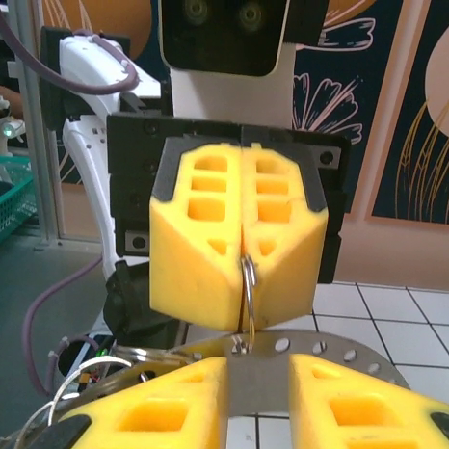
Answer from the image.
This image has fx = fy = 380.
[request] The gripper needs to line up with the grey perforated metal plate at (329, 350); what side-to-side move does that take, in cm? Roughly is fine. Digits only. Use signs: + is right.
[reply] 2
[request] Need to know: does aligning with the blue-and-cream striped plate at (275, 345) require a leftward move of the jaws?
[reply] not in view
